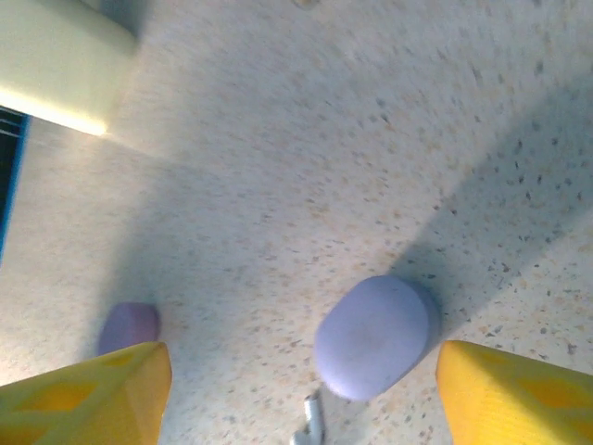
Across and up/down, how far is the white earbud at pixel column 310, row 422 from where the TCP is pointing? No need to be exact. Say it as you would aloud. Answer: right by five millimetres and down by one hundred millimetres
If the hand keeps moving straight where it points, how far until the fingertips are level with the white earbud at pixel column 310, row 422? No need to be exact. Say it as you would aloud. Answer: fifty-four millimetres
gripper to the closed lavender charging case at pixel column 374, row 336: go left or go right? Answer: right
